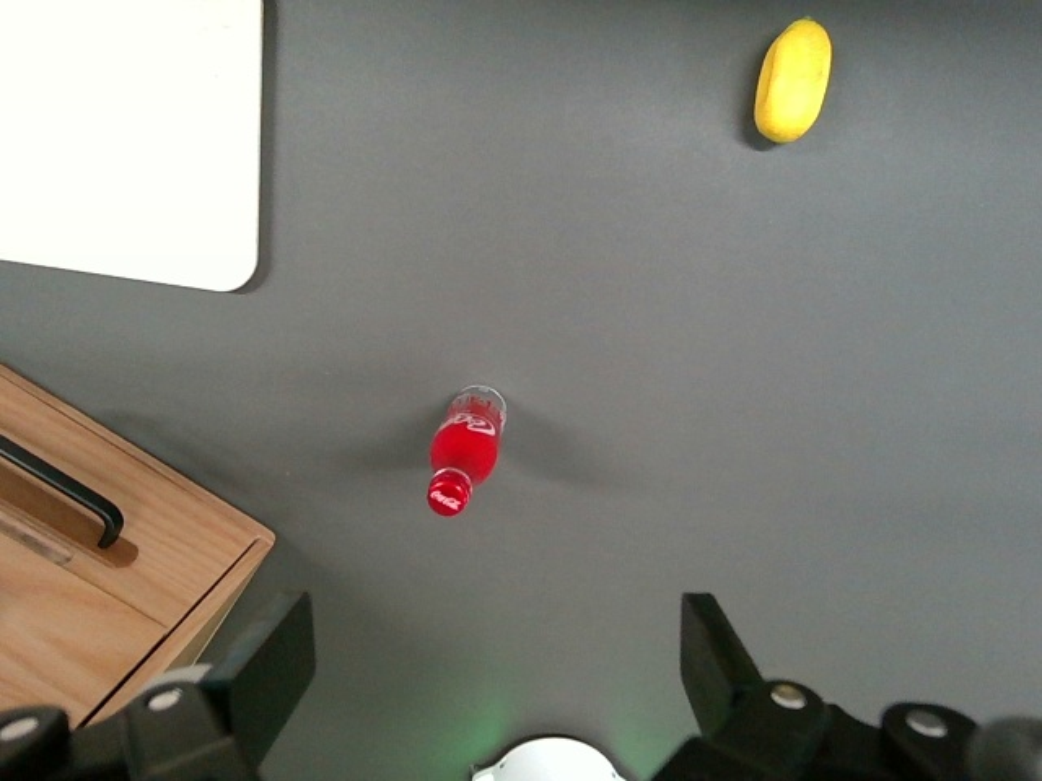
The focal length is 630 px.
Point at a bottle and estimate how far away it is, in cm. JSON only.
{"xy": [464, 448], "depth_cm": 47.8}
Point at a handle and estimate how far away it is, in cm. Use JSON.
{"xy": [17, 454], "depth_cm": 49.1}
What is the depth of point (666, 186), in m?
0.538
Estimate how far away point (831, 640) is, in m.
0.672
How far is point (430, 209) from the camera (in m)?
0.545
